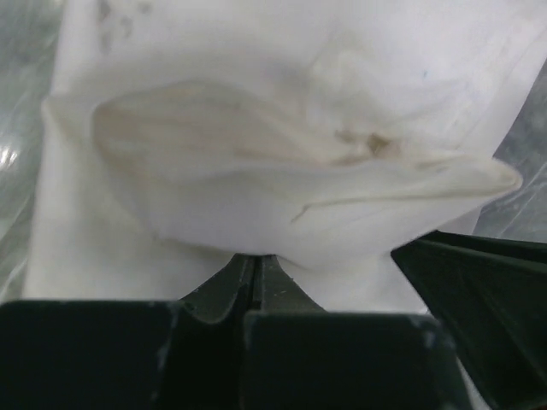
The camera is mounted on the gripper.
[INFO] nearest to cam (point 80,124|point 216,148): Point 80,124.
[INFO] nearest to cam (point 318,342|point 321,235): Point 318,342.
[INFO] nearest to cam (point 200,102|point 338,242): Point 200,102.
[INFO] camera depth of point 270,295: 0.085 m.
